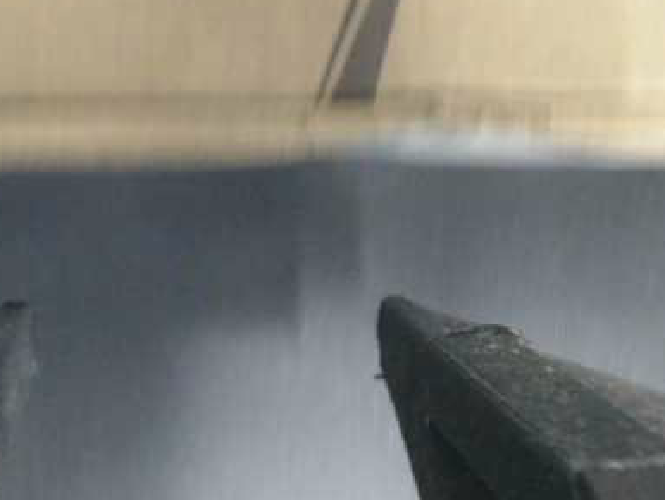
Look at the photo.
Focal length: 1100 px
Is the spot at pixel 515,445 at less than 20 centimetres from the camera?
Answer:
yes
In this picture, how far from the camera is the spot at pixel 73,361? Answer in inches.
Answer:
The spot at pixel 73,361 sits about 7.3 inches away.
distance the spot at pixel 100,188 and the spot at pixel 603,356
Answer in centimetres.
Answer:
~9.2 centimetres
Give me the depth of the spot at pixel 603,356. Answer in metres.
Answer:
It's about 0.197 metres away.
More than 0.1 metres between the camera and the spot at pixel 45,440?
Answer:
yes
